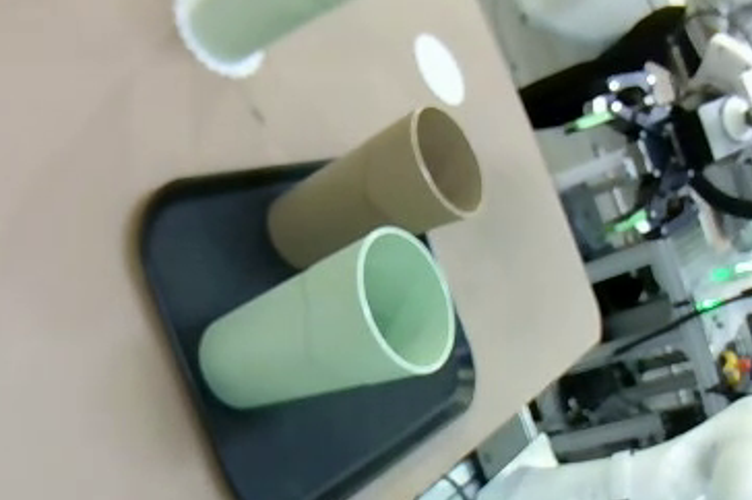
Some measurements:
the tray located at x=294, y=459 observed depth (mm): 548
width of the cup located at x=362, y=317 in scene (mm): 72
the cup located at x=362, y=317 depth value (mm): 394
